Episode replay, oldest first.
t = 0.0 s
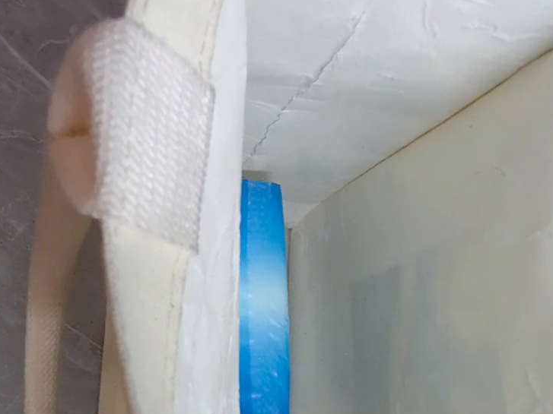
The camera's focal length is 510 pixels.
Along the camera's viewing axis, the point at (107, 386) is 3.9 in out.
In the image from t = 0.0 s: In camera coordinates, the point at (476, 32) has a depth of 7.9 in.
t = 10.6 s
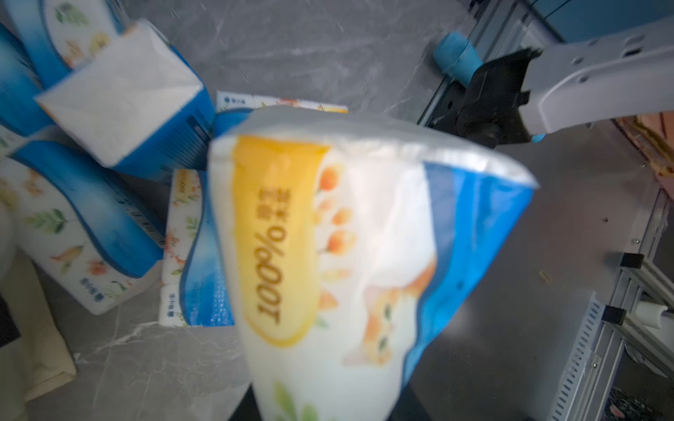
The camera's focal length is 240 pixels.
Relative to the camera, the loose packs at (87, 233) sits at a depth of 7.8 in.
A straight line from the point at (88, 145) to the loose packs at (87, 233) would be 3.0 in long.
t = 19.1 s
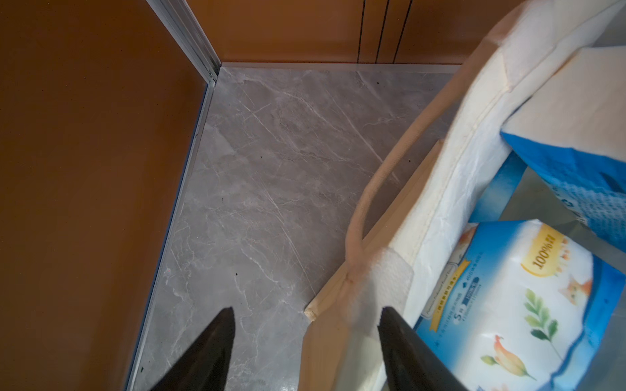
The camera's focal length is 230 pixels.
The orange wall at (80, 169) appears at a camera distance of 11.5 in.
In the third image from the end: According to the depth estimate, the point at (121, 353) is 3.3 in from the camera.
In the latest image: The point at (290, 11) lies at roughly 15.6 in from the camera.
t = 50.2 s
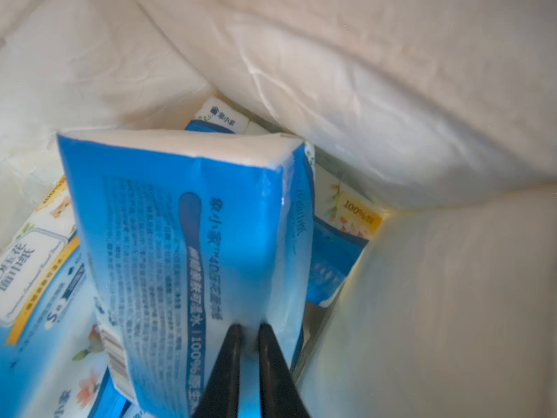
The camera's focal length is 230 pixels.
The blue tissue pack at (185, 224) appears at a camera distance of 3.5 in.
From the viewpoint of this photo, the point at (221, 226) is 3.4 in away.
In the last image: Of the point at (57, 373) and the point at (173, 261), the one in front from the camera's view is the point at (173, 261).
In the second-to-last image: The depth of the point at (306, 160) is 16.6 in.
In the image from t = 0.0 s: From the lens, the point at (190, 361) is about 4.0 in away.
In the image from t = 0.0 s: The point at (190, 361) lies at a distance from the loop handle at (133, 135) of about 1.7 in.
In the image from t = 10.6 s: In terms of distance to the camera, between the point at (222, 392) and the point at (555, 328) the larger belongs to the point at (555, 328).
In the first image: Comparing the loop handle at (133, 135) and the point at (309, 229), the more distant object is the point at (309, 229).
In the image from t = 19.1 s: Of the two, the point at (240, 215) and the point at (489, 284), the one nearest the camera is the point at (489, 284).
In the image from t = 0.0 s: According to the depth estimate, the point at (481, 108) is 9.3 in from the camera.
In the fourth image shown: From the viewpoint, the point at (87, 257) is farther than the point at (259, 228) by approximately 0.8 in.
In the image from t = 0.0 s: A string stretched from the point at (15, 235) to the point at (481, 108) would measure 11.3 in.
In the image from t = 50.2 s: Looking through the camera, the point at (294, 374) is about 8.6 in away.
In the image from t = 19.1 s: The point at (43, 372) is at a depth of 10.5 in.
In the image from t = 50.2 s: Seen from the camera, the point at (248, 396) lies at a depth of 3.7 in.
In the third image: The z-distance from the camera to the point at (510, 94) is 5.7 in.
